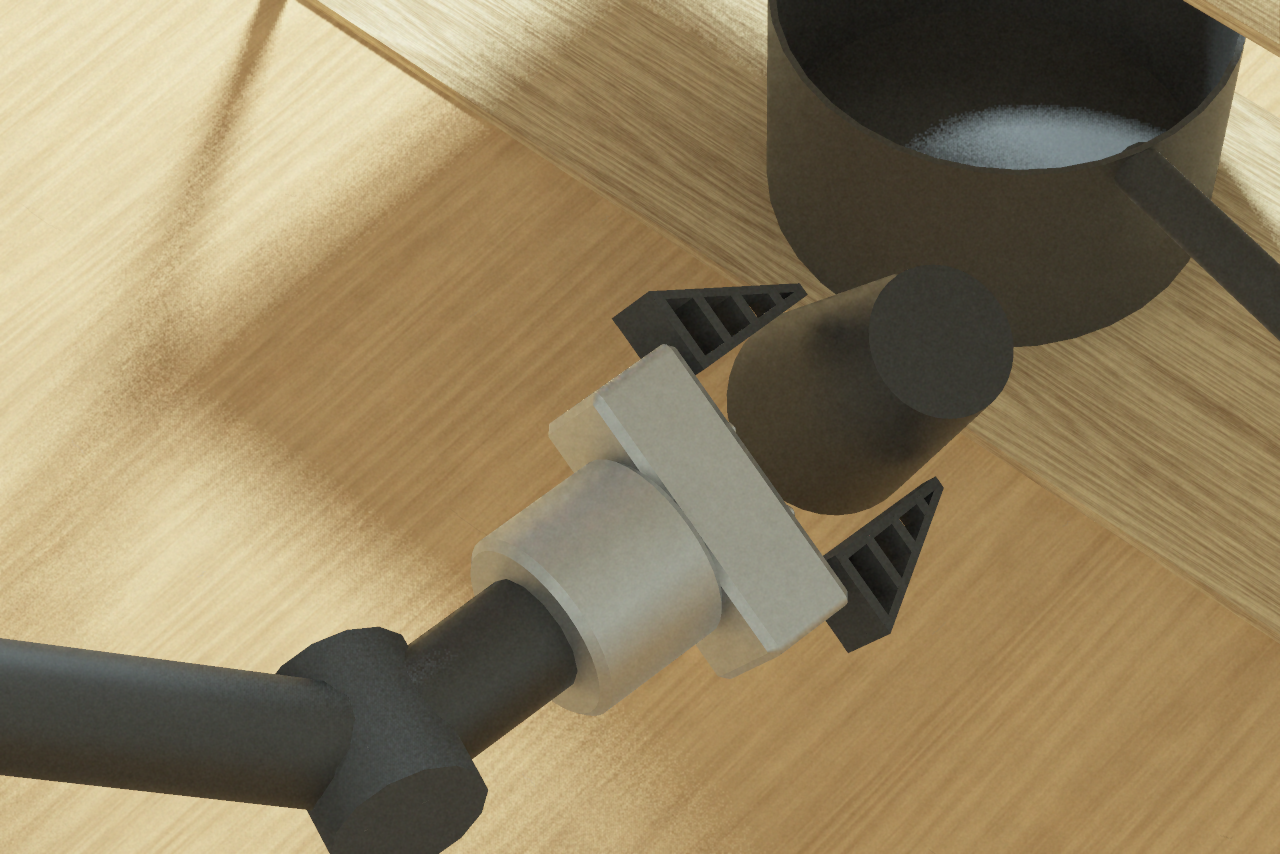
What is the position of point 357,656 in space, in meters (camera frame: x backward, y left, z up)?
(-1.351, 0.090, -0.073)

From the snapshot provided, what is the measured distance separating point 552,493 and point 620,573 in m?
0.04

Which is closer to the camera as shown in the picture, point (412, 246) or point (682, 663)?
point (682, 663)

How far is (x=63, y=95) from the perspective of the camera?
6.184 feet

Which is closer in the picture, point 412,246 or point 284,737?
point 284,737

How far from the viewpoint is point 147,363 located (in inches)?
70.59

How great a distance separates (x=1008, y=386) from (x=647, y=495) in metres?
0.43

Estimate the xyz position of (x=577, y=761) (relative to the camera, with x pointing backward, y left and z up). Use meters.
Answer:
(-1.673, 0.025, -0.132)

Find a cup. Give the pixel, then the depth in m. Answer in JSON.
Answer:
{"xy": [868, 385], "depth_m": 1.410}

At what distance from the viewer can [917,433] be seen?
4.658 feet

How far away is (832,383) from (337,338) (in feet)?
1.39

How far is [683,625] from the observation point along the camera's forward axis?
4.542 feet

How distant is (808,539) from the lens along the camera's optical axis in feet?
4.62

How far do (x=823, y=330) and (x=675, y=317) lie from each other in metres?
0.05

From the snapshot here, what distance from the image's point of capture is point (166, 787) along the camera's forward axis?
131.2 centimetres

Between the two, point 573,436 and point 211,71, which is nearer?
point 573,436

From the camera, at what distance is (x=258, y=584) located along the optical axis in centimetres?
172.4

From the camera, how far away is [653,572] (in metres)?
1.37
